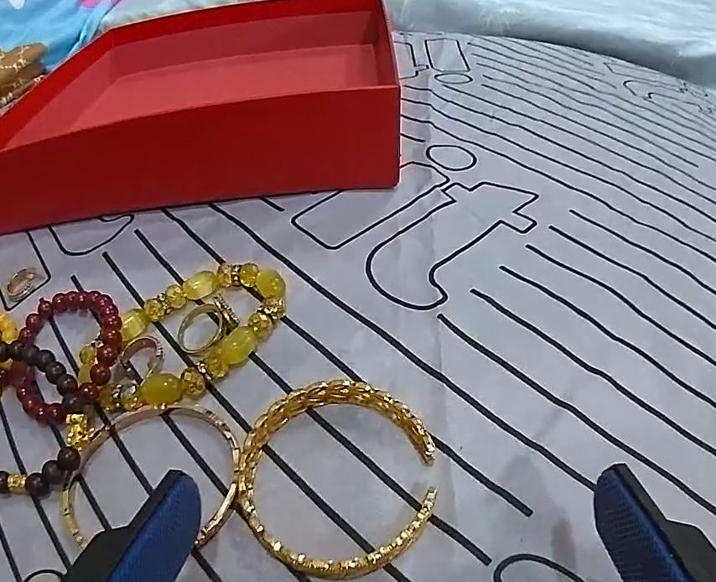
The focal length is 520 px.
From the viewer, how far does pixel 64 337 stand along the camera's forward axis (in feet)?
0.612

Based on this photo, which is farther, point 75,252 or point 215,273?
point 75,252

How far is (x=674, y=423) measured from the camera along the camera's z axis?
0.140 metres

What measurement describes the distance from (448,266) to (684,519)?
0.124m

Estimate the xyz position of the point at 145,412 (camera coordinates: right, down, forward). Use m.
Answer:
(-0.070, 0.038, 0.157)

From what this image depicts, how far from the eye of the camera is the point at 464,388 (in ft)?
0.520

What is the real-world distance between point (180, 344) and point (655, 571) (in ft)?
0.532

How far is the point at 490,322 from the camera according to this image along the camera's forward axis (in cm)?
17.7

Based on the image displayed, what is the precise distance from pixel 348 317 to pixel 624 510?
4.51 inches

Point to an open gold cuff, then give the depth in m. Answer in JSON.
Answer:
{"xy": [342, 480], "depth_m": 0.139}

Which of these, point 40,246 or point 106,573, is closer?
point 106,573

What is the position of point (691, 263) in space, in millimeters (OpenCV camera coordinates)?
(142, -15, 191)

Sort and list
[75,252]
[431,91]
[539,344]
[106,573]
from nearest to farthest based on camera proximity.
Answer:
1. [106,573]
2. [539,344]
3. [75,252]
4. [431,91]

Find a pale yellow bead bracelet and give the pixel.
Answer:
(220, 317)

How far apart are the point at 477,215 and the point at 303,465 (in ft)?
0.434

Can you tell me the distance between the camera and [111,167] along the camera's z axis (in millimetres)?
218

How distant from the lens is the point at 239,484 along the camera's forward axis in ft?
0.449

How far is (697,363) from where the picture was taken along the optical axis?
0.155 meters

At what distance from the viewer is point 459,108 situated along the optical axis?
0.301 m

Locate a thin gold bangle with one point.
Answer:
(153, 468)
